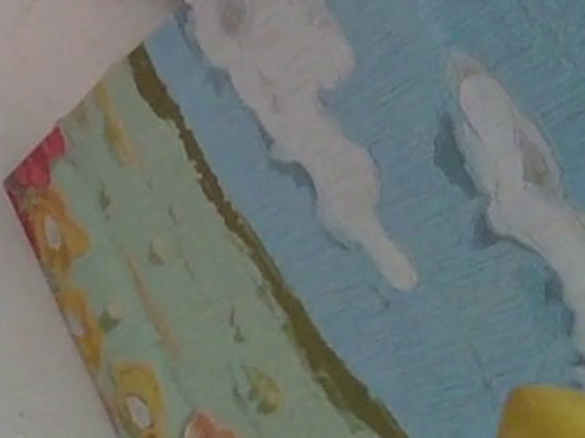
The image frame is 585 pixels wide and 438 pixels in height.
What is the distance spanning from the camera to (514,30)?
19.3 centimetres

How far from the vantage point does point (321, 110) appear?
0.761 ft

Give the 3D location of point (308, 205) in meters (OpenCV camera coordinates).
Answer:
(0.004, -0.004, 0.245)

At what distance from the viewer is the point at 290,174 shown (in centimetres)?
24.6

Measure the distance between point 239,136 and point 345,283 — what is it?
0.05 metres

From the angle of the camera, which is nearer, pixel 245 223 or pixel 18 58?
pixel 245 223

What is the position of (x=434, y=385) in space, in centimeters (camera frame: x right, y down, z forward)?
(3.5, 4.1, 23.7)

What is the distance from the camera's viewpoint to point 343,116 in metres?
0.23

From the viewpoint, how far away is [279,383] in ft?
0.91

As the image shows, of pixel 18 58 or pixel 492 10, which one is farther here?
pixel 18 58

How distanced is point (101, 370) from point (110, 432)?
2.8cm

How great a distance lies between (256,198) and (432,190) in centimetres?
5.9

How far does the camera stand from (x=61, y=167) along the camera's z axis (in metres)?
0.33

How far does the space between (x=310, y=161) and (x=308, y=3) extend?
43 mm

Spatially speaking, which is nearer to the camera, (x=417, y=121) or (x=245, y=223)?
(x=417, y=121)

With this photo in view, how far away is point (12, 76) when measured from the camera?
1.248 feet

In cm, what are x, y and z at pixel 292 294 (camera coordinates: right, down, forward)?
(-0.1, 2.1, 26.0)

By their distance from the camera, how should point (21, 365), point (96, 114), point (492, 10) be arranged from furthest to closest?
point (21, 365) → point (96, 114) → point (492, 10)

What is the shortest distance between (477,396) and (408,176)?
5.6cm

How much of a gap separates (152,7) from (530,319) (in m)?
0.30

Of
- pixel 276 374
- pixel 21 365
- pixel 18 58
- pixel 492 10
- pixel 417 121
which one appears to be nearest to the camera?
pixel 492 10

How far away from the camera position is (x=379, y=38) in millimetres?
214

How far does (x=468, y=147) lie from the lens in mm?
208
